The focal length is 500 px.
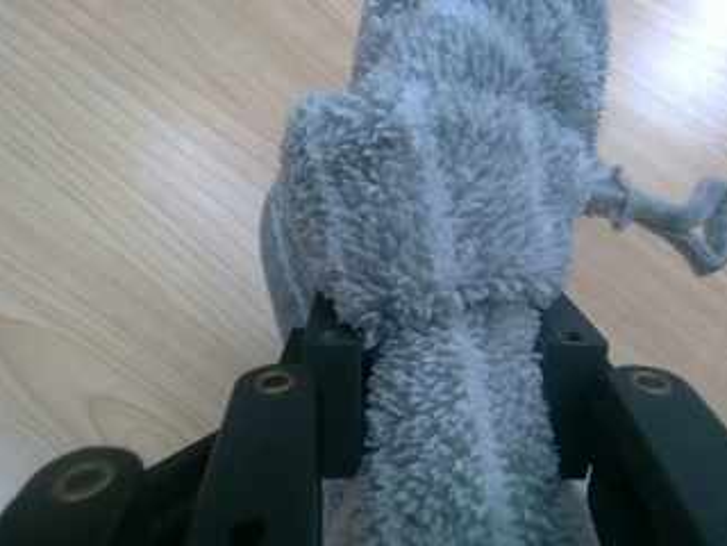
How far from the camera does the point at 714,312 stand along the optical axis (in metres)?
0.22

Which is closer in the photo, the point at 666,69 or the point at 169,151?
the point at 169,151

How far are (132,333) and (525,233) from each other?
0.17 metres

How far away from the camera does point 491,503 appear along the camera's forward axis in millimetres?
68

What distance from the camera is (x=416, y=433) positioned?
0.239 ft

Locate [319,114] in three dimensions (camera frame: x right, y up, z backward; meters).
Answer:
(-0.008, 0.027, -0.086)

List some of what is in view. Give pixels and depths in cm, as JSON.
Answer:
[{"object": "grey fluffy cloth", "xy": [441, 214], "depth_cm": 7.9}]

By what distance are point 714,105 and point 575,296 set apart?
0.511 feet

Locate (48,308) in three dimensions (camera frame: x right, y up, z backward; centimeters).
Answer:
(-12.4, -1.4, -20.1)

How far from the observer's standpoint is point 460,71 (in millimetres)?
84

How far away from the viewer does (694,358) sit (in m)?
0.21

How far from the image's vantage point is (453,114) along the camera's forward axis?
0.265ft

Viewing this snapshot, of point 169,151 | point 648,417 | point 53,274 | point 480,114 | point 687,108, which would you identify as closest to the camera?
point 648,417

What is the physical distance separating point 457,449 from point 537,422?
1.4 centimetres

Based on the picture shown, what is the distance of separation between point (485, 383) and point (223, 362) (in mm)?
145

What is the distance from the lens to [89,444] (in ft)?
0.60

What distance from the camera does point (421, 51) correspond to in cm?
8.6

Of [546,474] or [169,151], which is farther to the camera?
[169,151]
